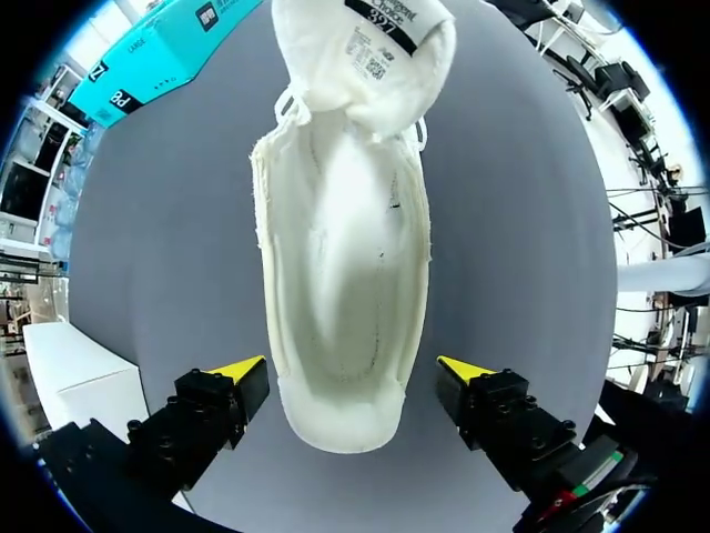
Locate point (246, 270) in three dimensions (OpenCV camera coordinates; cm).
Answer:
(-9.0, -0.2, 18.5)

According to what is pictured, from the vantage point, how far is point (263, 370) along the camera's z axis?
98 mm

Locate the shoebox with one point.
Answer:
[145, 57]

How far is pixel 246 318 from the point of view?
7.17 inches

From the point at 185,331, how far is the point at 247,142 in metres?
0.196

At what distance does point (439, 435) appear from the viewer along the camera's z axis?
0.175 m

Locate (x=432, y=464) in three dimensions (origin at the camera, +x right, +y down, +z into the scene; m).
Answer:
(0.083, 0.201, 0.173)

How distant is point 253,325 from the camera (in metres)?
0.182

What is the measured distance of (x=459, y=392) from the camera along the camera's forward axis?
7.6cm

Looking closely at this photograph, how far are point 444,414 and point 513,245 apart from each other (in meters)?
0.172

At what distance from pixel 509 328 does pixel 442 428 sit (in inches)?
4.53

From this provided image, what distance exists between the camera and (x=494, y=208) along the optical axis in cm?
18.9

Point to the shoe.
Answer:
[350, 255]

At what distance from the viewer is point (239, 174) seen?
0.623 ft

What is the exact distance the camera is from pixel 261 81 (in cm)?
19.8

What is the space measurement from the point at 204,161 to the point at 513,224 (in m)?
0.322
